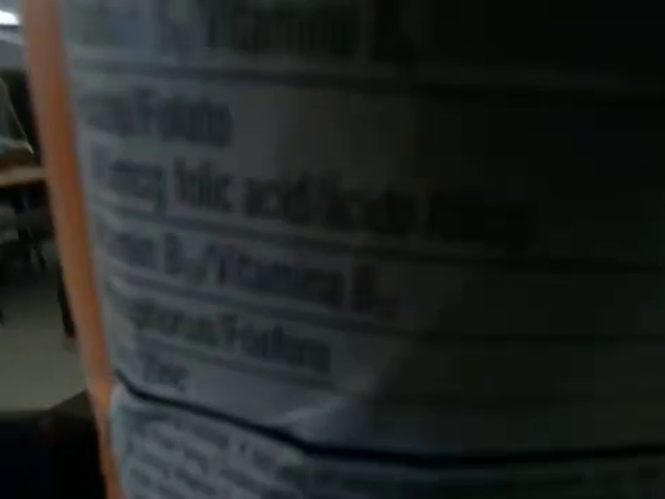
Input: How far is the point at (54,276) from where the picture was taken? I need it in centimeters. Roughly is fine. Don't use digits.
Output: three hundred seventy-six centimetres
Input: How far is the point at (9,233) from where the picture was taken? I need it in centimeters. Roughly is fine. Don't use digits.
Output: three hundred thirty-one centimetres
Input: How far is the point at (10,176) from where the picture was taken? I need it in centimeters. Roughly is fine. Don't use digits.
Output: three hundred sixteen centimetres
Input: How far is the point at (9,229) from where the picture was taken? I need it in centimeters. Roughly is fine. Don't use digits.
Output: three hundred twenty-one centimetres
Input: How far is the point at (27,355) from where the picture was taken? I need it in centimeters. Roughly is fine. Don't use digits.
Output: two hundred sixty-four centimetres
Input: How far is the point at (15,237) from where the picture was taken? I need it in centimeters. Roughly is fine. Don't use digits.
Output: three hundred forty centimetres
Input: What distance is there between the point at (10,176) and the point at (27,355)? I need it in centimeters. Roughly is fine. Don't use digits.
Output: one hundred thirty-nine centimetres
